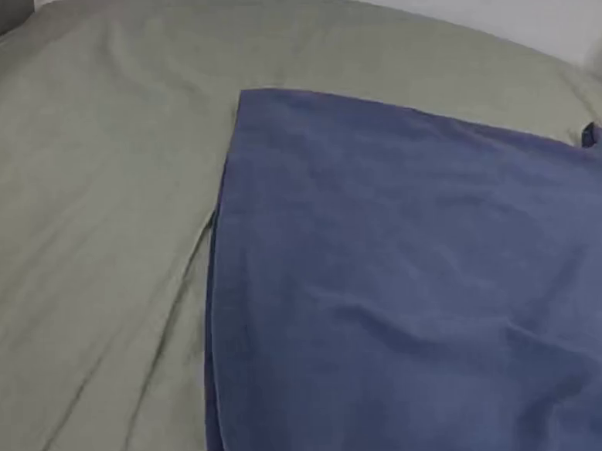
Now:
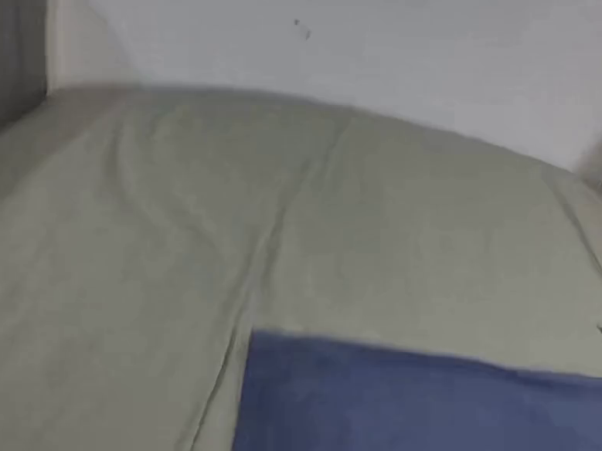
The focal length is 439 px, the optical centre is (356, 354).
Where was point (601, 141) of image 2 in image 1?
out of view
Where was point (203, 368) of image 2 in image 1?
[197, 199]
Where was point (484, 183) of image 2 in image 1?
[491, 65]
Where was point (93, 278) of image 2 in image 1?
[81, 136]
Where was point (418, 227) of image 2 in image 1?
[424, 91]
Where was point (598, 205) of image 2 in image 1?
out of view
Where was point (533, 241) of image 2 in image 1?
[545, 115]
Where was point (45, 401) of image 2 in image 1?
[25, 244]
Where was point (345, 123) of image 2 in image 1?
[344, 11]
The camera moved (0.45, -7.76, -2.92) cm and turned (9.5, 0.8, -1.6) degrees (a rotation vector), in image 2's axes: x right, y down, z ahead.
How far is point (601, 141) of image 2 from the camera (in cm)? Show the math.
Same point in image 1: out of view, so can't triangulate
Depth by eye ≈ 101.7 cm
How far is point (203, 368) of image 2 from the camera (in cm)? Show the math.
Same point in image 1: (197, 199)
Lens distortion: too large to triangulate
Depth by eye ≈ 33.6 cm
